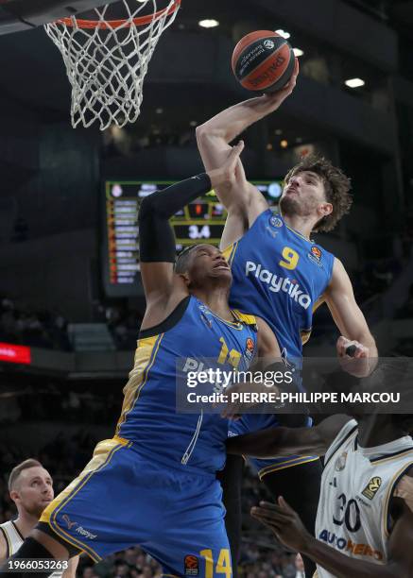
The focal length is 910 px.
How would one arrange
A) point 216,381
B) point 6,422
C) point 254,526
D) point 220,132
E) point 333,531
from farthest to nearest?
point 6,422 > point 254,526 > point 220,132 > point 216,381 > point 333,531

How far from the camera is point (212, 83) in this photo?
1756 centimetres

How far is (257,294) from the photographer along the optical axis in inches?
170

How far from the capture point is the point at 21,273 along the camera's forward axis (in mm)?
21266

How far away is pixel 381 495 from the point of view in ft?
9.73

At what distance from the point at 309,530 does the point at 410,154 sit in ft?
61.2

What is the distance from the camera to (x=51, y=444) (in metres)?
17.1

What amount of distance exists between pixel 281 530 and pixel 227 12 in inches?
682

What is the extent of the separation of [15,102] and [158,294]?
56.5 ft

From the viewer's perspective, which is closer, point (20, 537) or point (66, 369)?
point (20, 537)

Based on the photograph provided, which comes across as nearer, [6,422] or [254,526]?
[254,526]

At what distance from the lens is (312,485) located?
13.5 feet

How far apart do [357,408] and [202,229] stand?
400 inches

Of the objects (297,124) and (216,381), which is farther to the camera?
(297,124)

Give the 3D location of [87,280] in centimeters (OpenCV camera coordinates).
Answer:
(-272, -21, 2077)

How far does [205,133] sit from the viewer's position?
15.1 feet

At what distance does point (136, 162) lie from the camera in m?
18.9

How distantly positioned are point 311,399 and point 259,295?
548 millimetres

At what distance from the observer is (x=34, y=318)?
18047mm

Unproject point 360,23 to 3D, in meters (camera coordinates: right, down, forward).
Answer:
(3.29, -5.69, 19.42)

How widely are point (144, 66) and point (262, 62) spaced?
136 centimetres

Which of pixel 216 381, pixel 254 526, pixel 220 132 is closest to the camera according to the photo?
pixel 216 381

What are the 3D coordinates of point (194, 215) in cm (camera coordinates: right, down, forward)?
(-18, -107, 1325)
